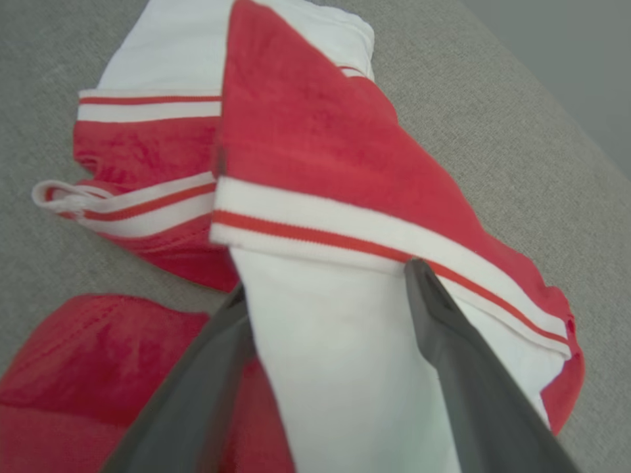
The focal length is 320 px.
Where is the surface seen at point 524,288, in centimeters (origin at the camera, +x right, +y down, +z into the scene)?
(9.1, 2.3, 13.6)

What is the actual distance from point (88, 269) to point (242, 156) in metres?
0.099

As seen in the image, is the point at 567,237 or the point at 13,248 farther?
the point at 567,237

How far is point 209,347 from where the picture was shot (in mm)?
72

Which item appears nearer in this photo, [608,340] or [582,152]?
[608,340]

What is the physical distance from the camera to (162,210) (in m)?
0.112

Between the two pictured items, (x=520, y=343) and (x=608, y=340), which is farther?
(x=608, y=340)

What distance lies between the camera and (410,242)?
106 millimetres

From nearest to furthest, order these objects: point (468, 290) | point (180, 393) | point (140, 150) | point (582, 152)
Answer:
point (180, 393) < point (468, 290) < point (140, 150) < point (582, 152)

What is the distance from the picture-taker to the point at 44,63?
15.8 cm

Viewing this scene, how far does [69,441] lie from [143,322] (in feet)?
0.135

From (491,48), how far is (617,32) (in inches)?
10.25

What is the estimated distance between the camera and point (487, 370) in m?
0.066

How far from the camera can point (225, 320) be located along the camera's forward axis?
0.080m

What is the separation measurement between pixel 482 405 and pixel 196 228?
0.322 ft

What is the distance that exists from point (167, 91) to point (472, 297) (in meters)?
0.164

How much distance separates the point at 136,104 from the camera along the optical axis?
0.151 meters

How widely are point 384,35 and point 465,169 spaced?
11.0 cm

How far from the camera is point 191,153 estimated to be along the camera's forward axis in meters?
0.148

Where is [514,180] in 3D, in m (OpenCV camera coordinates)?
(0.133, -0.038, 0.209)

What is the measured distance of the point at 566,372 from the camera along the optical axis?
0.473ft

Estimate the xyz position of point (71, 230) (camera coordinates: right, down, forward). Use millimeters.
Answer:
(-105, -2, 141)

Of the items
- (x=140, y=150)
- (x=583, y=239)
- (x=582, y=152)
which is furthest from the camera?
(x=582, y=152)
